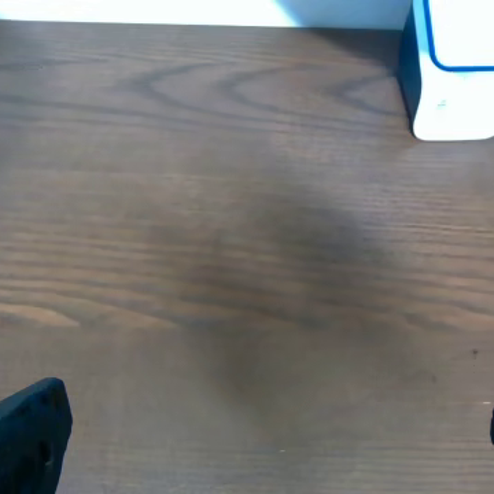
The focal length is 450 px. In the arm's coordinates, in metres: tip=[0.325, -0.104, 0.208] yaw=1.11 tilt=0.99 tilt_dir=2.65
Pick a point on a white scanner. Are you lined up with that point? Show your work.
White scanner: pixel (461, 67)
Going straight down, the gripper lands at: (258, 472)
Gap right in the picture: about 0.163 m
Gap up in the picture: about 0.306 m
Picture right, in the arm's axes = (cos(yaw), sin(yaw)) = (cos(1.11), sin(1.11)) = (0.445, 0.896)
Picture up, in the arm's axes = (-sin(yaw), cos(yaw)) = (-0.896, 0.445)
Move = gap right * picture right + gap up * picture up = 0.163 * (0.445, 0.896) + 0.306 * (-0.896, 0.445) = (-0.202, 0.282) m
New position = tip + move = (0.325, -0.104) + (-0.202, 0.282) = (0.123, 0.178) m
Length of the move = sqrt((-0.202)^2 + 0.282^2) = 0.347 m
Lined up (within 0.02 m)? 0.347 >= 0.02, so no
